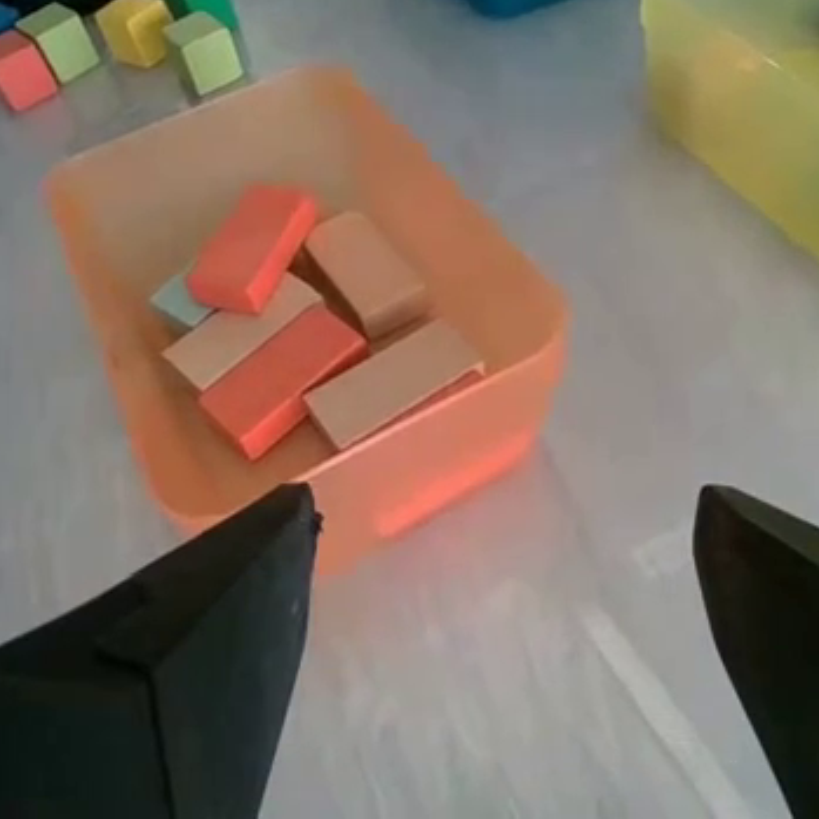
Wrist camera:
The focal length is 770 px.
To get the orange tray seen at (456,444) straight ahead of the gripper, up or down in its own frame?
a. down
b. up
a
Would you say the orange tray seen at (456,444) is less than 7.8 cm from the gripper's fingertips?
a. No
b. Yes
a
